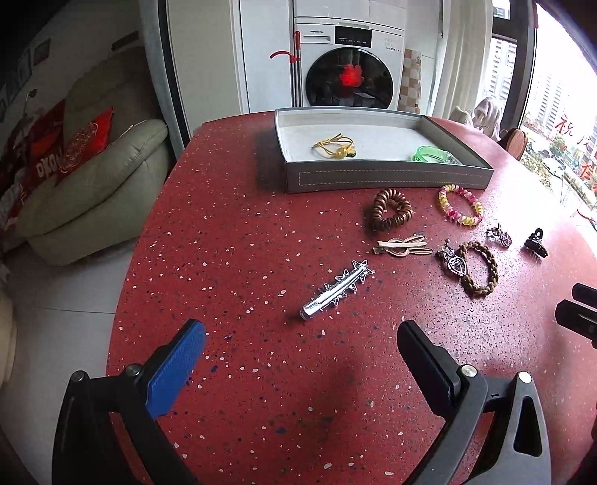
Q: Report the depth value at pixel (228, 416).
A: 107 millimeters
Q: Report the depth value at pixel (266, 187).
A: 240 millimeters
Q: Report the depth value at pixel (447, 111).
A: 903 millimeters
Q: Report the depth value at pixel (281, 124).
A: 348 millimeters
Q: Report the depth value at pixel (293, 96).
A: 870 millimeters
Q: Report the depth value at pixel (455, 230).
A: 195 millimeters
